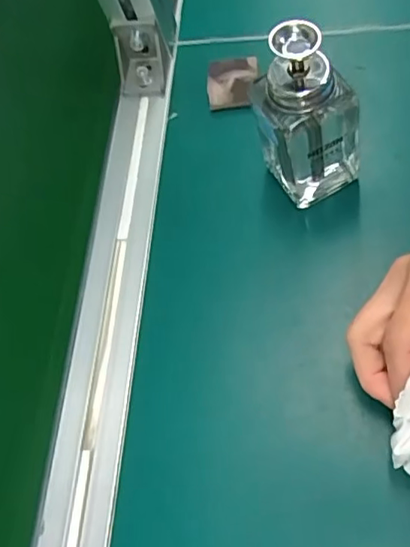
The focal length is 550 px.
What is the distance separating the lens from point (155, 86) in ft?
1.499

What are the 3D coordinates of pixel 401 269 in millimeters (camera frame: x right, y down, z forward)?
(105, -2, 278)

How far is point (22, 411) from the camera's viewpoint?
1.440 meters

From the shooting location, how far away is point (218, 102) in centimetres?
43.6

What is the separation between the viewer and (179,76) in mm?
452

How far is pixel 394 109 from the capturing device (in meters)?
0.406

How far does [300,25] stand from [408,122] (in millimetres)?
149

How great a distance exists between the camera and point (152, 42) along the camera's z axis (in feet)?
1.483

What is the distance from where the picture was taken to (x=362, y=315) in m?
0.290

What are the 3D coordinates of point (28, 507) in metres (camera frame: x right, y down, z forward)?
(-0.420, 0.590, 1.491)

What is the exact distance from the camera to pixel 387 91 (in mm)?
412

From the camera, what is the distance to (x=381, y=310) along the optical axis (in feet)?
0.933

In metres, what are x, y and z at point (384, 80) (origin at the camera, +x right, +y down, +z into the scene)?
(0.142, -0.150, 0.415)
